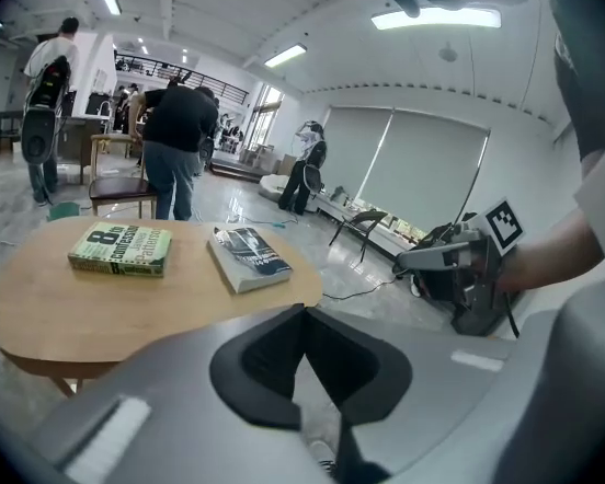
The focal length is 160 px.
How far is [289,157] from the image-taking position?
4.266 meters

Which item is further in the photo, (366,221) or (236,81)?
(236,81)

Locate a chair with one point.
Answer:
(117, 187)

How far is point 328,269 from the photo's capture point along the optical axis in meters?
1.603

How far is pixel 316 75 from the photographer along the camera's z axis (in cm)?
264.8

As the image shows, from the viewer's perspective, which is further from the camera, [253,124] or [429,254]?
[253,124]

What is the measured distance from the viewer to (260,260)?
0.486m

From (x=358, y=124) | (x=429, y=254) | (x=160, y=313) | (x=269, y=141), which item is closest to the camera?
(x=429, y=254)

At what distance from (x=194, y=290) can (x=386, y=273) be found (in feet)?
7.430

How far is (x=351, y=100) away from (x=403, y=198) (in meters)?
2.561

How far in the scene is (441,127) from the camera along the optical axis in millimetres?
1892

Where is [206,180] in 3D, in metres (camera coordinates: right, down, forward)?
(-1.861, -1.170, 2.795)

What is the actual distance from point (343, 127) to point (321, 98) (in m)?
1.207

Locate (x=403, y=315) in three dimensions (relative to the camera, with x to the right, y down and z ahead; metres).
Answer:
(0.919, 0.693, 1.324)

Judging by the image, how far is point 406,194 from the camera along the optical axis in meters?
2.508

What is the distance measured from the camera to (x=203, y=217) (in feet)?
5.150

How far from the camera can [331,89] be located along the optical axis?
10.200 feet

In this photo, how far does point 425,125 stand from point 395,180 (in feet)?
3.838
